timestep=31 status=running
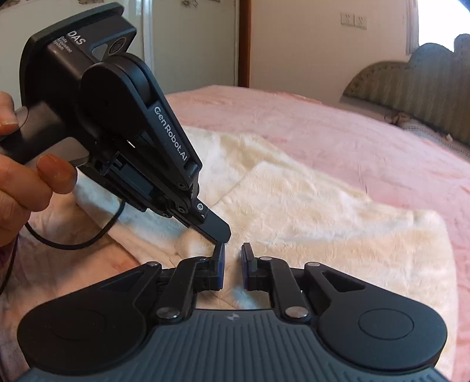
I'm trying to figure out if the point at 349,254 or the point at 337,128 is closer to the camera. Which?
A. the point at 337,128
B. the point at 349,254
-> B. the point at 349,254
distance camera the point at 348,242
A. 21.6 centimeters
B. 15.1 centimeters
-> B. 15.1 centimeters
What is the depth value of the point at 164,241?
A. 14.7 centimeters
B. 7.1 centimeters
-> A. 14.7 centimeters
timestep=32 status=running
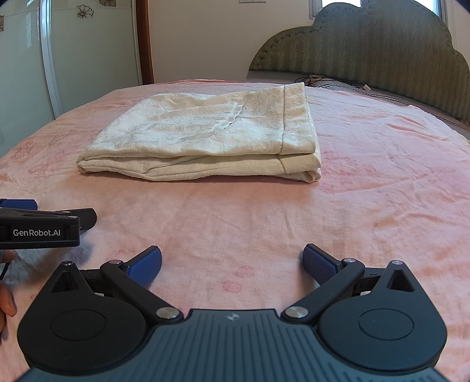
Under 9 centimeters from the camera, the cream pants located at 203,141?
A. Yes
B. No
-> B. No
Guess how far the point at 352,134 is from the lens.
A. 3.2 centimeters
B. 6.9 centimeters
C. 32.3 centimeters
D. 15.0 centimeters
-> C. 32.3 centimeters
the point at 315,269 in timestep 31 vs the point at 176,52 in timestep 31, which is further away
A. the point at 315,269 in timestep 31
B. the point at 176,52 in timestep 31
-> B. the point at 176,52 in timestep 31
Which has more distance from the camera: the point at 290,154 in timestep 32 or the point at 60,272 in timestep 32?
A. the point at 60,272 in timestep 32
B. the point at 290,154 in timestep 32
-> B. the point at 290,154 in timestep 32
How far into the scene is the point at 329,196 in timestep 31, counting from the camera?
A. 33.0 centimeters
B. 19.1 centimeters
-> B. 19.1 centimeters
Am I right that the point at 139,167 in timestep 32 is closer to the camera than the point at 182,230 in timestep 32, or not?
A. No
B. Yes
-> A. No
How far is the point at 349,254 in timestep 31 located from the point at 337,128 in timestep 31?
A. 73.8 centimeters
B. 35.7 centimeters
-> B. 35.7 centimeters
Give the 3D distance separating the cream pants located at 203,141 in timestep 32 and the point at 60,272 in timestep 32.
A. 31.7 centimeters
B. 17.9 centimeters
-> B. 17.9 centimeters
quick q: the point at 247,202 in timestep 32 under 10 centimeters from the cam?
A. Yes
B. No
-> B. No
